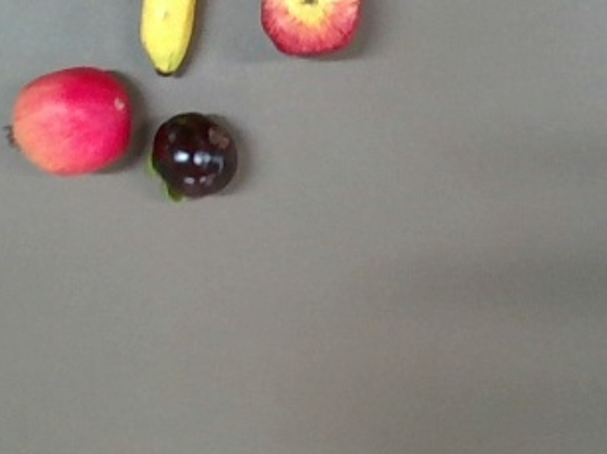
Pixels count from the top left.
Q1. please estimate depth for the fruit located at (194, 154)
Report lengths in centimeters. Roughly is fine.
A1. 53cm

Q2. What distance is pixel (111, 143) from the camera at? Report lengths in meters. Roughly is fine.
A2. 0.53m

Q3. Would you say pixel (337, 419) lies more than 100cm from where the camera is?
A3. No

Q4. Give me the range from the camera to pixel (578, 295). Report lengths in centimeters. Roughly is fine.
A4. 58cm

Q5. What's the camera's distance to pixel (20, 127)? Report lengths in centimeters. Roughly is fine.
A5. 52cm

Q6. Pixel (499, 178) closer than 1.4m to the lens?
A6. Yes

